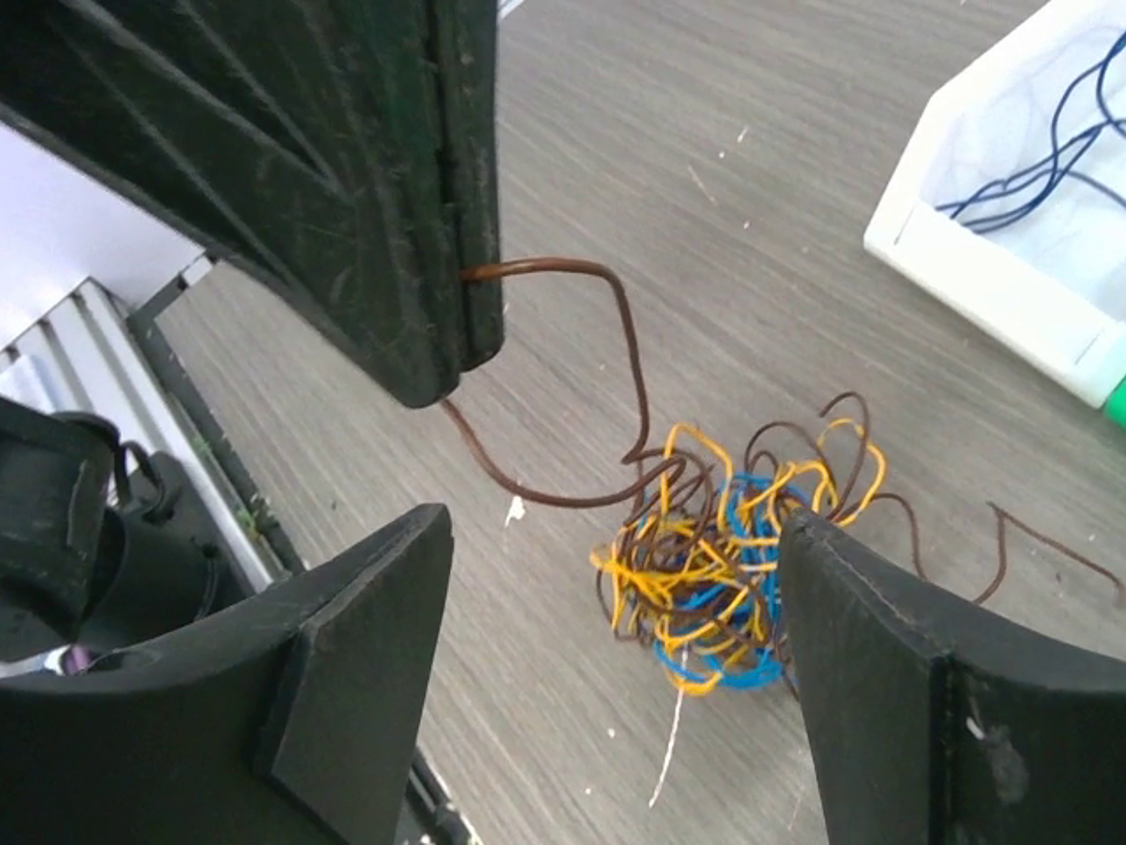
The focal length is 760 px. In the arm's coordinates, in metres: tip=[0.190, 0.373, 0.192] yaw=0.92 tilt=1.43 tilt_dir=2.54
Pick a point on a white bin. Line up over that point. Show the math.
White bin: at (1096, 263)
Going straight down, the gripper lands at: (752, 704)
Error right in the picture ≈ 0.168 m
Error up in the picture ≈ 0.171 m
Picture right, in the arm's axes = (cos(yaw), sin(yaw)) = (cos(0.92), sin(0.92)) = (0.606, 0.796)
Picture up, in the arm's axes = (-sin(yaw), cos(yaw)) = (-0.796, 0.606)
Move = error right · picture right + error up · picture up = 0.168 · (0.606, 0.796) + 0.171 · (-0.796, 0.606) = (-0.034, 0.237) m
New position = tip + move = (0.190, 0.373) + (-0.034, 0.237) = (0.156, 0.610) m
Distance to move = √((-0.034)² + 0.237²) = 0.239 m
Already lined up (within 0.02 m)? 0.239 ≥ 0.02, so no
